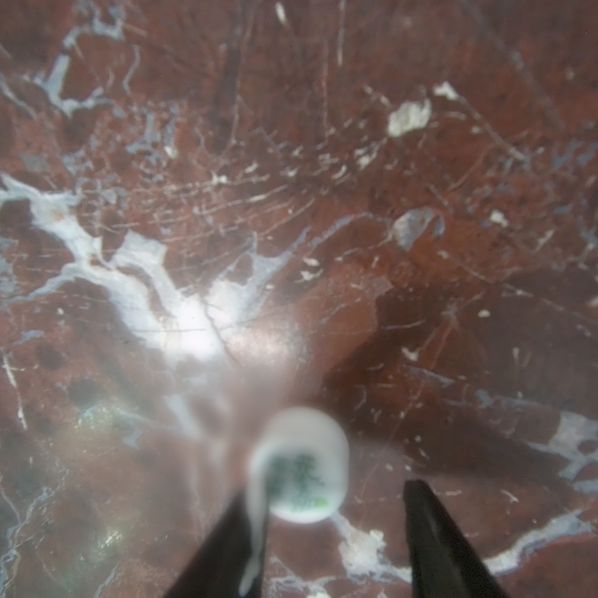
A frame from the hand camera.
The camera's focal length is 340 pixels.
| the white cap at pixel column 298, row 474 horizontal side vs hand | Left. |
